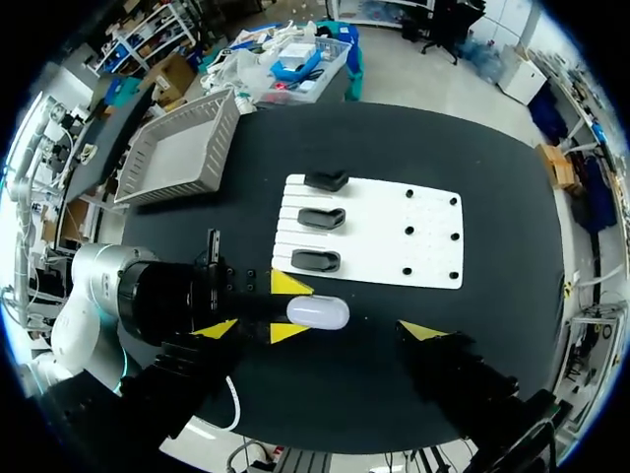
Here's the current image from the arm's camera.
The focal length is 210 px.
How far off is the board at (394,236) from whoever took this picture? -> 29.6 cm
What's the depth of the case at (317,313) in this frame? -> 15.0 cm
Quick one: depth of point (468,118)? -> 112.8 cm
